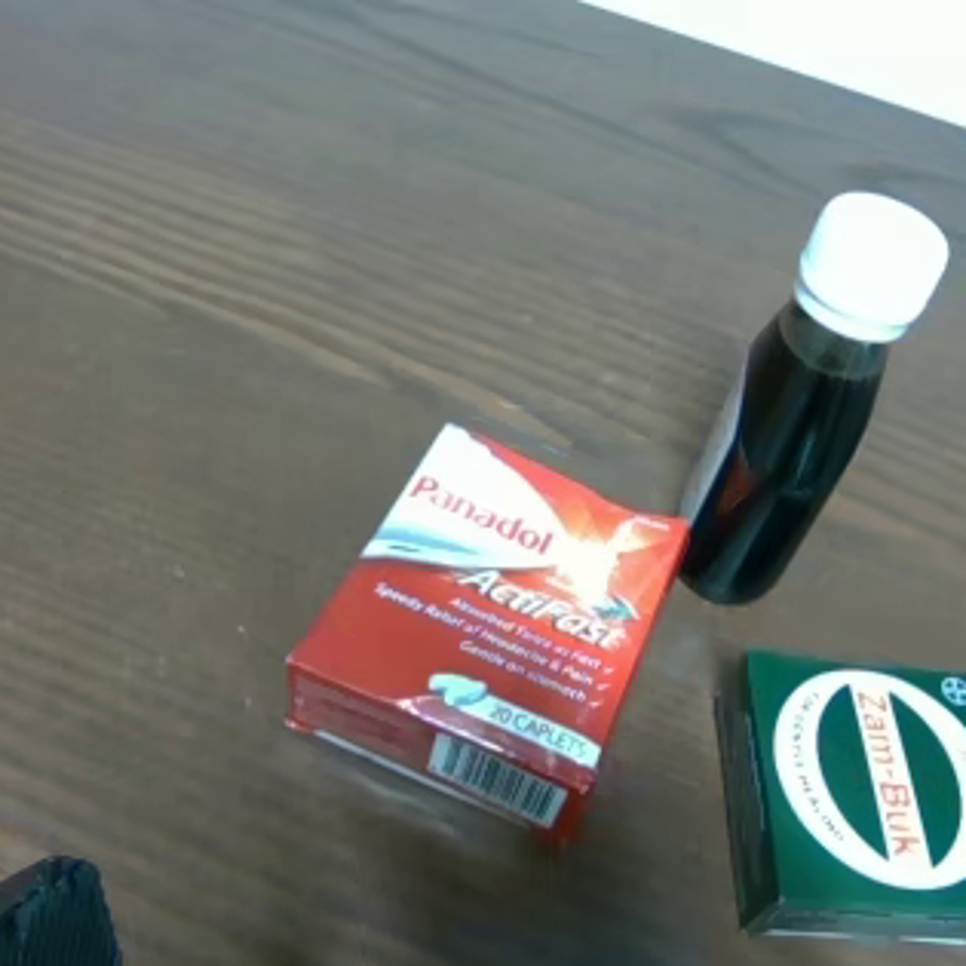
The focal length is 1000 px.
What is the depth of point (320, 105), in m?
0.418
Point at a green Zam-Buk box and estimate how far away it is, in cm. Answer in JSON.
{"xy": [875, 844], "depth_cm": 22.0}
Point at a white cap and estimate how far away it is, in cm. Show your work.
Pixel: (875, 249)
Edge pixels: (837, 332), (901, 203)
Size in the image = √((901 − 837)² + (332 − 203)²) = 144 px
Actual size ≈ 3.4 cm
Distance from the camera = focal length × actual size ÷ size in the image = 1000 × 3.4 ÷ 144 = 23.6 cm
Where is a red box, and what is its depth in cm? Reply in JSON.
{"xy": [467, 657], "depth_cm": 22.3}
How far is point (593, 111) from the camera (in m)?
0.465
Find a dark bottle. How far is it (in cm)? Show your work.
Pixel: (792, 415)
Edge pixels: (708, 595), (897, 203)
Size in the image = √((897 − 708)² + (595 − 203)²) = 435 px
Actual size ≈ 11.4 cm
Distance from the camera = focal length × actual size ÷ size in the image = 1000 × 11.4 ÷ 435 = 26.2 cm
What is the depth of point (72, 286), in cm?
31.7
